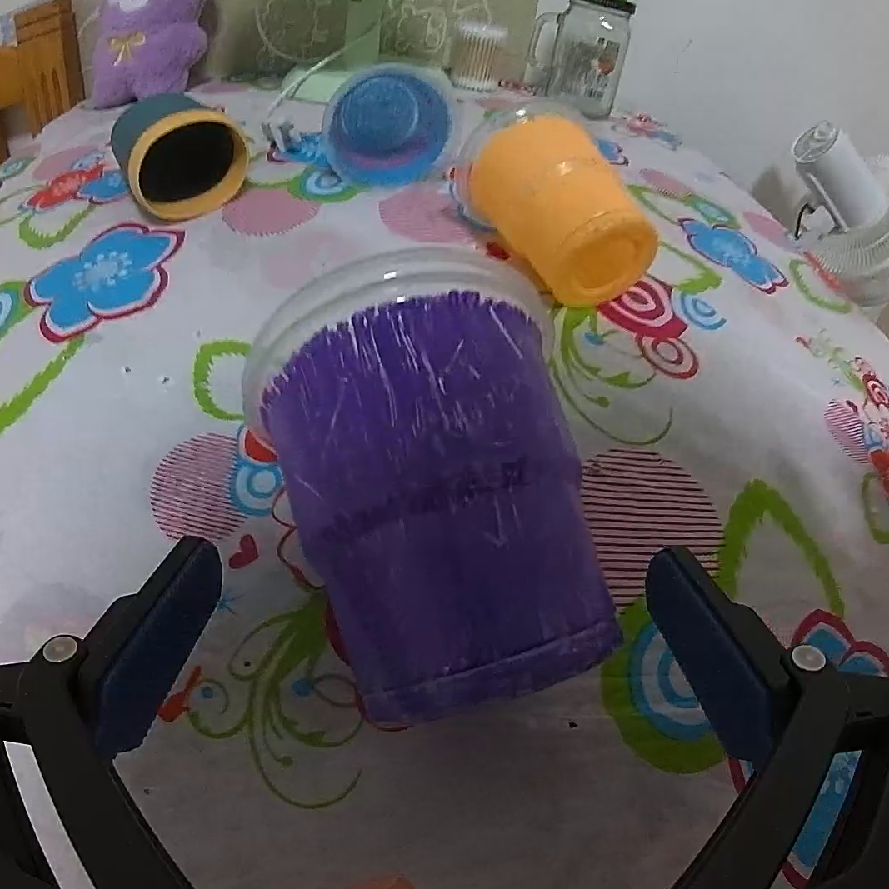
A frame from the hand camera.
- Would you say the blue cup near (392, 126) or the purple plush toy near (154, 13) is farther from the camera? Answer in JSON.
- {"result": "purple plush toy"}
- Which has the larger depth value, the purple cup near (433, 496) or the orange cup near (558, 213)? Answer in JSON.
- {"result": "orange cup"}
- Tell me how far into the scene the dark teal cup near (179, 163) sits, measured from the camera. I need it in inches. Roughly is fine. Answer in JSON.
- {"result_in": 10}
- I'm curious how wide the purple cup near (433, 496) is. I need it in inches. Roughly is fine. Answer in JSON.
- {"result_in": 2}
